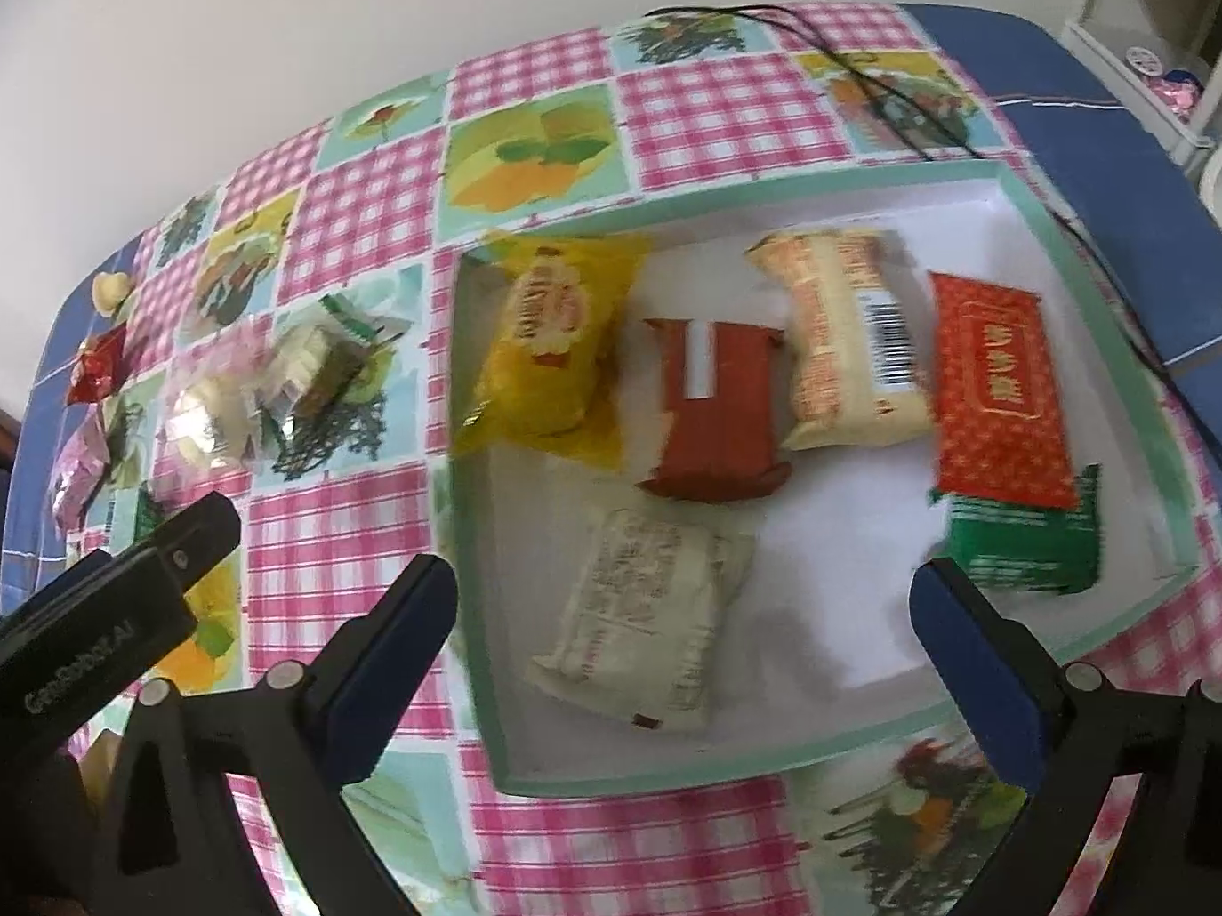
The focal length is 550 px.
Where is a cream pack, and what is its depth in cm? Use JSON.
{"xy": [848, 333], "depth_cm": 19.1}
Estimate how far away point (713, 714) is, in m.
0.174
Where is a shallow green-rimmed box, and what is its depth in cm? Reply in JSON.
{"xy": [1105, 341], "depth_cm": 20.2}
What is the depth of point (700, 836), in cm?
15.3
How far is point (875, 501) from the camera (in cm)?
20.2
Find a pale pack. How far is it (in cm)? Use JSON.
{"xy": [643, 599], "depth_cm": 17.7}
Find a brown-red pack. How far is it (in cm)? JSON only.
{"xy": [714, 421], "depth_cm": 19.5}
